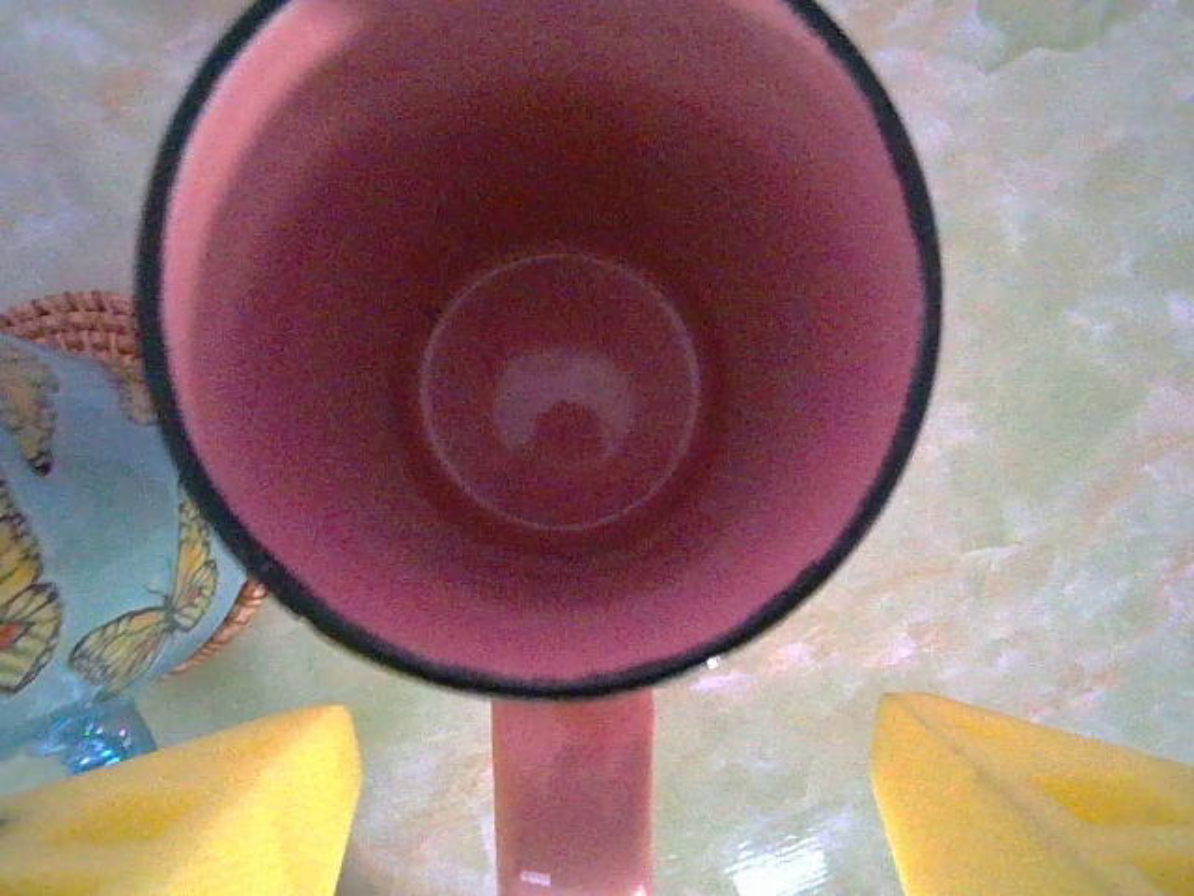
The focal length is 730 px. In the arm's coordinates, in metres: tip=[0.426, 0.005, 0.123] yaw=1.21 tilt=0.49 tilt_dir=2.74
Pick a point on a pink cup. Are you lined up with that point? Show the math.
Pink cup: at (541, 299)
Where the gripper would land: (615, 734)
Gap right in the picture ≈ -0.015 m
Gap up in the picture ≈ 0.082 m
Picture right, in the arm's axes = (cos(yaw), sin(yaw)) = (cos(1.21), sin(1.21)) = (0.353, 0.936)
Picture up, in the arm's axes = (-sin(yaw), cos(yaw)) = (-0.936, 0.353)
Move = gap right · picture right + gap up · picture up = -0.015 · (0.353, 0.936) + 0.082 · (-0.936, 0.353) = (-0.082, 0.015) m
Target = tip + move = (0.426, 0.005) + (-0.082, 0.015) = (0.344, 0.020) m
Length of the move = √((-0.082)² + 0.015²) = 0.083 m
Lined up (within 0.02 m)? 0.083 ≥ 0.02, so no
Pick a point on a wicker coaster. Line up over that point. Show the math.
Wicker coaster: at (94, 325)
Where the gripper would land: (615, 734)
Gap right in the picture ≈ -0.136 m
Gap up in the picture ≈ 0.079 m
Picture right, in the arm's axes = (cos(yaw), sin(yaw)) = (cos(1.21), sin(1.21)) = (0.353, 0.936)
Picture up, in the arm's axes = (-sin(yaw), cos(yaw)) = (-0.936, 0.353)
Move = gap right · picture right + gap up · picture up = -0.136 · (0.353, 0.936) + 0.079 · (-0.936, 0.353) = (-0.122, -0.099) m
Target = tip + move = (0.426, 0.005) + (-0.122, -0.099) = (0.304, -0.094) m
Length of the move = √((-0.122)² + (-0.099)²) = 0.157 m
Lined up before moving (within 0.02 m)? 0.157 ≥ 0.02, so no
